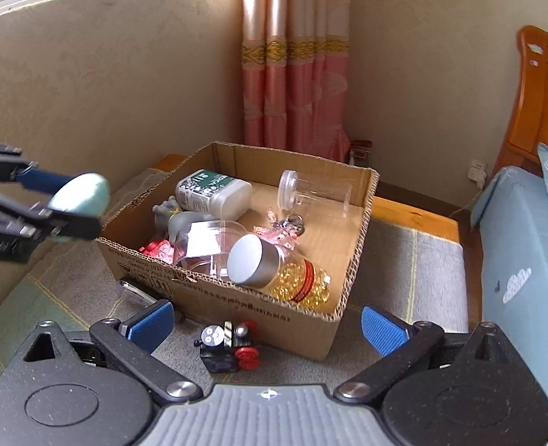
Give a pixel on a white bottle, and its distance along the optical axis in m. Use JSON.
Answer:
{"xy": [212, 193], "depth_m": 0.348}

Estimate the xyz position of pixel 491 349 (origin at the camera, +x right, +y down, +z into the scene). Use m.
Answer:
(0.069, 0.039, 0.067)

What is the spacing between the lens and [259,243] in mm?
213

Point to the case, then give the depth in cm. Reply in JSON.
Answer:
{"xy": [82, 197], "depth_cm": 16.8}

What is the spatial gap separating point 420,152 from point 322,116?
1.887 ft

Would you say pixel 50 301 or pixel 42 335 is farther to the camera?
pixel 50 301

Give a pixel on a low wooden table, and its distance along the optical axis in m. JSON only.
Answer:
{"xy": [416, 211], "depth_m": 0.426}

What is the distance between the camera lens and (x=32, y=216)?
0.116m

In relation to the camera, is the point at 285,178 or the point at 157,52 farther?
the point at 157,52

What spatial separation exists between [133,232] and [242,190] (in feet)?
0.472

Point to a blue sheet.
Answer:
(534,282)

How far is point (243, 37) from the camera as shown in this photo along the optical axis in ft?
2.008

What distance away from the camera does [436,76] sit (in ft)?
3.229

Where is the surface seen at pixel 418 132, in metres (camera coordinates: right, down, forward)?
(0.652, -0.416, 1.165)

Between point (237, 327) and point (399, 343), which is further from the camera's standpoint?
point (237, 327)

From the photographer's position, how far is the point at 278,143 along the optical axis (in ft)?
2.524

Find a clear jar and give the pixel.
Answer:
(314,193)

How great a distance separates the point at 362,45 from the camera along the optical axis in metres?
1.047

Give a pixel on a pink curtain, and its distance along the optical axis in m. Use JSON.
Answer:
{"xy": [294, 85], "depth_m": 0.715}

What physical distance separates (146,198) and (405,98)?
118.3cm

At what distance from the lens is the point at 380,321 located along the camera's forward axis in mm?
110

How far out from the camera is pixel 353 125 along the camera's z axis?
4.236 feet

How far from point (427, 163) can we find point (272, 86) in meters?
0.927
